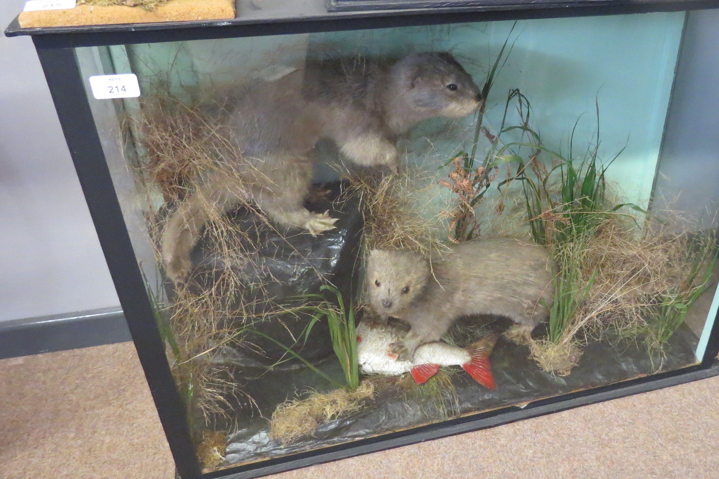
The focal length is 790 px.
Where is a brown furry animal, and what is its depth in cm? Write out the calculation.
Position in the image: (309, 121)
Edge pixels: (161, 237), (451, 58)
Size in the image = √((451 − 161)² + (237 − 58)²) = 341 px
Actual size ≈ 46.0 cm
Distance from the camera = focal length × actual size / size in the image = 790 × 46.0 / 341 = 106.6 cm
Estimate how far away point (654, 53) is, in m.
1.30
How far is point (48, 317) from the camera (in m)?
1.48
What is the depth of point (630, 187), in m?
1.42
